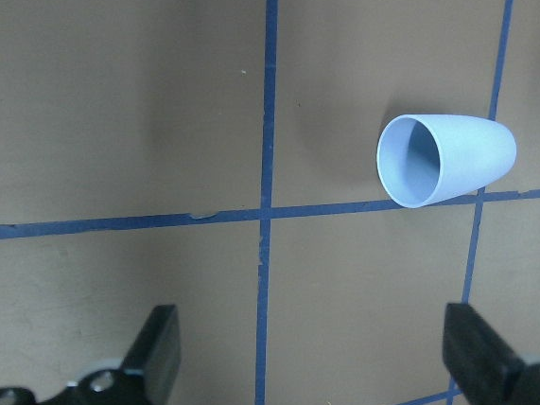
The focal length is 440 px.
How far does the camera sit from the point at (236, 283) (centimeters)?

Roughly 38.5 centimeters.

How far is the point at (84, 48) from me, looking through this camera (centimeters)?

Looks like 30.4 centimeters.

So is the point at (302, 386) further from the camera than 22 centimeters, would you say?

Yep

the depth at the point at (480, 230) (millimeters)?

471 millimeters or so.

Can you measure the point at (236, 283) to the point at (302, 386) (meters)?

Around 0.137 meters.

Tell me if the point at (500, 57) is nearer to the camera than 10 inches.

Nope

